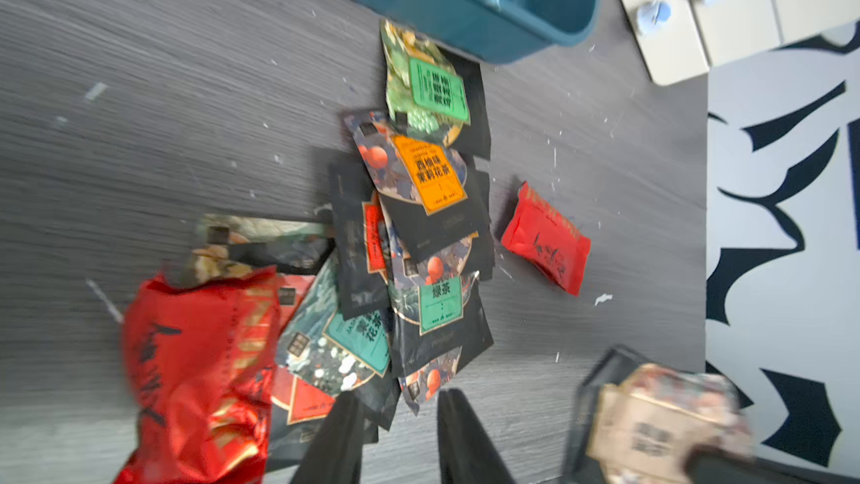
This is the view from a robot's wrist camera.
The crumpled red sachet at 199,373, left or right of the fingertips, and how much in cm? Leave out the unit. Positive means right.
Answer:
-7.0
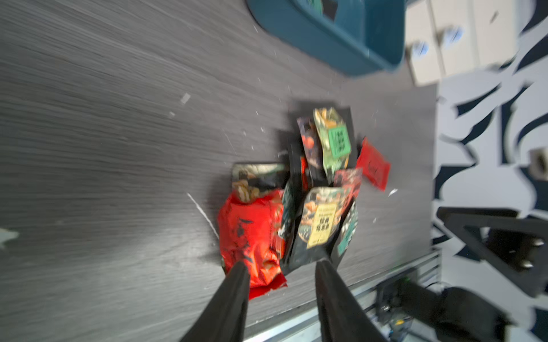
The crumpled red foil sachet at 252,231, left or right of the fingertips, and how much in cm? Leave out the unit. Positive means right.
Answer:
-1.9
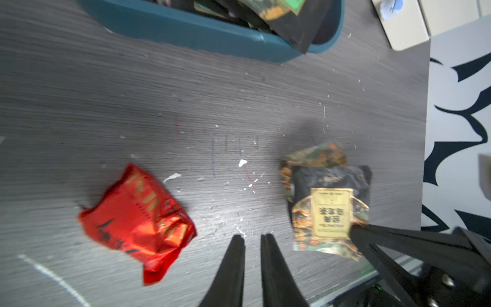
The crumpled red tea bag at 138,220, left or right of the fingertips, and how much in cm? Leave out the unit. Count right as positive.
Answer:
-8.3
